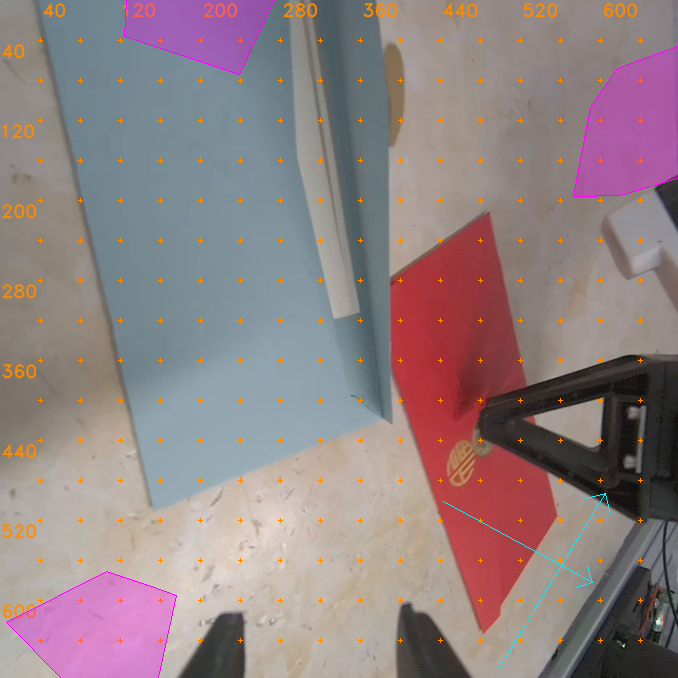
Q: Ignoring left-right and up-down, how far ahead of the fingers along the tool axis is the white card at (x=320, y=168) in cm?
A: I'd say 13.4 centimeters.
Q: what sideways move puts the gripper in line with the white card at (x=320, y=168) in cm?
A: Just about 0.4 centimeters to the right.
